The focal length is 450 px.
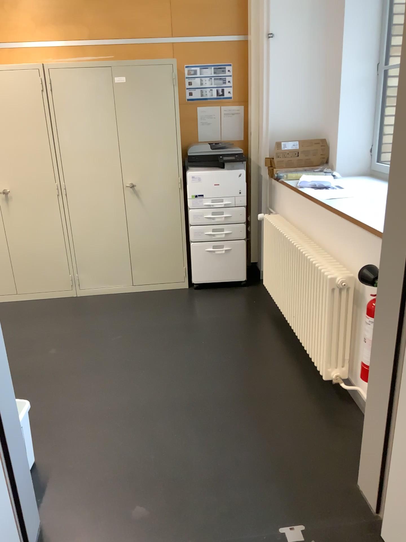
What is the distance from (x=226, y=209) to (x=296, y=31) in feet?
4.97

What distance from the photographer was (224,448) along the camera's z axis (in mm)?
2107

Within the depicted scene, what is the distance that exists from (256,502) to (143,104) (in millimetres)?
2906

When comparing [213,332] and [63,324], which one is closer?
[213,332]

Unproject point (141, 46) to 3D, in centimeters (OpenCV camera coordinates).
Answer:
(-52, -188, 387)

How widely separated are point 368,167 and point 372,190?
0.84 metres

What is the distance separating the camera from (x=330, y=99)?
3754mm

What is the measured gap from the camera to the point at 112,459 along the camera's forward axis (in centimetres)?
207

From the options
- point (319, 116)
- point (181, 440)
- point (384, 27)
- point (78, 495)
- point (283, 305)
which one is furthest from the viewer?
point (319, 116)

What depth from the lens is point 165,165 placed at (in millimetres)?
3746

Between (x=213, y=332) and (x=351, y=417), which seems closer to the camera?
(x=351, y=417)

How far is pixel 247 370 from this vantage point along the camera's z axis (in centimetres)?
275

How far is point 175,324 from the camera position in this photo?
134 inches

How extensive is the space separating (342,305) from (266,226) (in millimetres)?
1237

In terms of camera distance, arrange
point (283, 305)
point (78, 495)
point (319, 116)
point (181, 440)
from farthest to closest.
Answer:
point (319, 116) > point (283, 305) > point (181, 440) > point (78, 495)

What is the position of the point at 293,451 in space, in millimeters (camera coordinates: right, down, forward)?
(422, 854, 2070)

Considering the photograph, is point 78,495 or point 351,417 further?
point 351,417

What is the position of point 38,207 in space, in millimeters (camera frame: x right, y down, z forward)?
(-1359, -476, 3730)

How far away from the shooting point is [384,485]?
5.14 feet

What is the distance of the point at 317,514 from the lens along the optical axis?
5.72 ft

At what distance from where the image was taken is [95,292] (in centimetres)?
402

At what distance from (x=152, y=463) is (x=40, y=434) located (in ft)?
2.09

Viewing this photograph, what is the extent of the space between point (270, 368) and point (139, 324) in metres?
1.13
